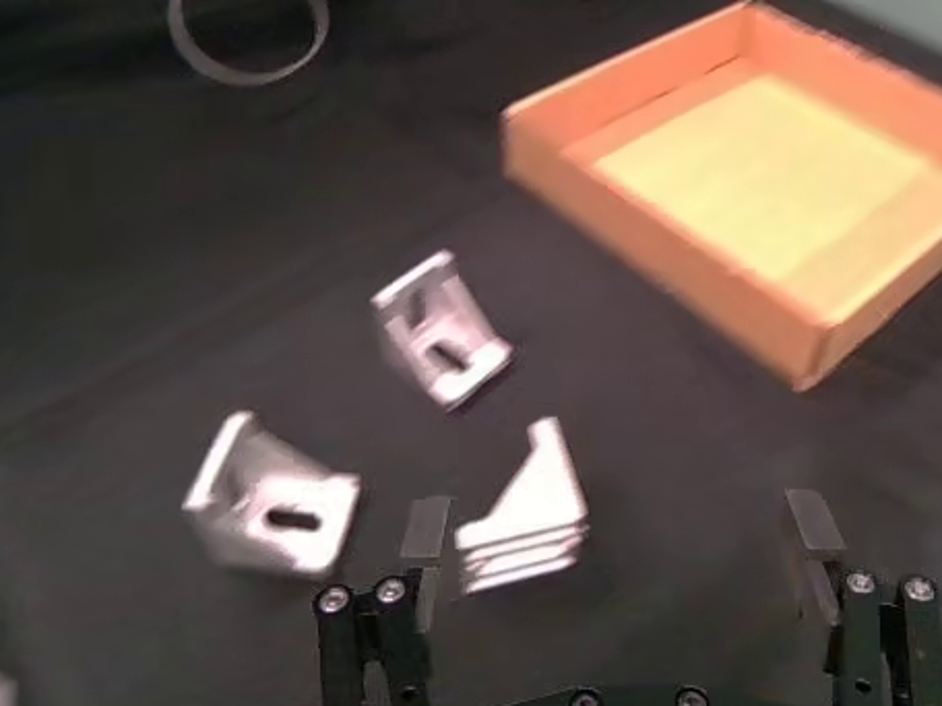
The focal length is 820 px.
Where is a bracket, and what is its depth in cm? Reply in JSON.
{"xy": [265, 508], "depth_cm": 28.7}
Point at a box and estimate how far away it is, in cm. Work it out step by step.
Location: (790, 182)
Edges: (633, 50), (936, 273)
Apparent size = sqrt((936 - 633)^2 + (273 - 50)^2) = 376 px
Physical size: about 20.3 cm
Depth = focal length * physical size / apparent size = 820 * 20.3 / 376 = 44.3 cm
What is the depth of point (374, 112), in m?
0.481
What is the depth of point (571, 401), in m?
0.336
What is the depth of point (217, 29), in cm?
54.1
